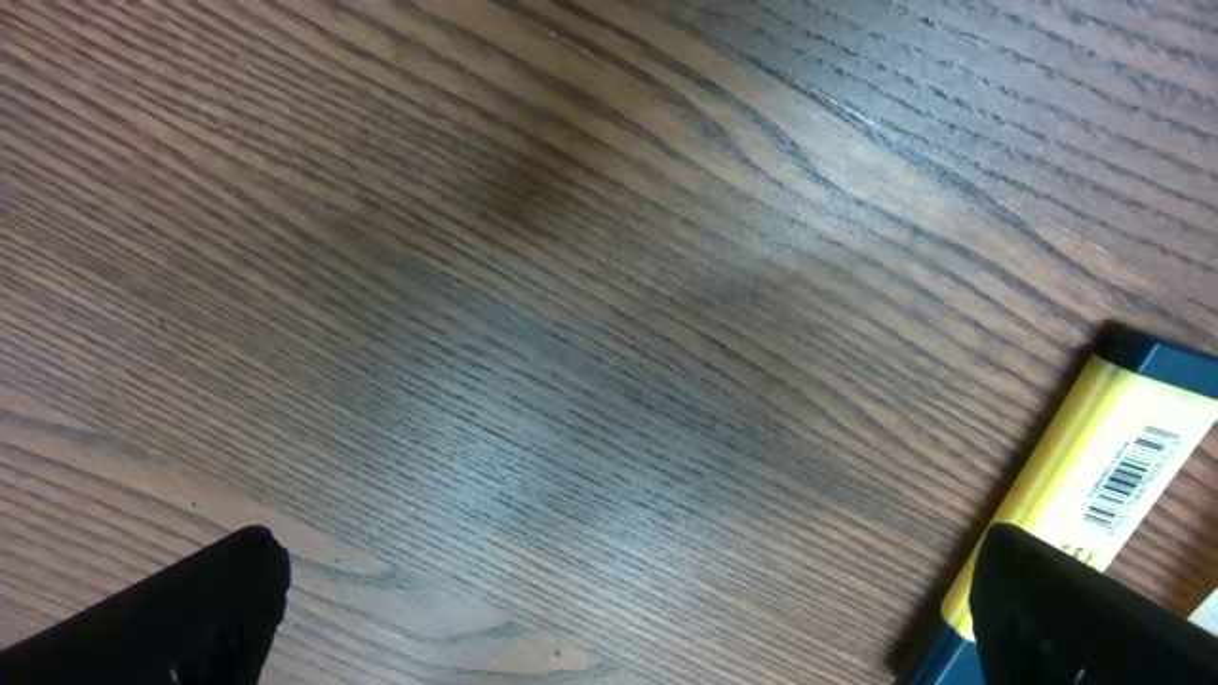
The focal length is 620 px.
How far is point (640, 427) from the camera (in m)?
0.158
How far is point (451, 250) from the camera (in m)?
0.147
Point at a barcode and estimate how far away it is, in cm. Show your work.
Location: (1144, 455)
Opposite edges: (1094, 522), (1162, 430)
Apparent size = √((1162 − 1094)² + (522 − 430)²) = 114 px
Actual size ≈ 2.5 cm
Distance from the camera = focal length × actual size ÷ apparent size = 620 × 2.5 ÷ 114 = 13.6 cm
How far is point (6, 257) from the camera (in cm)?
15.9
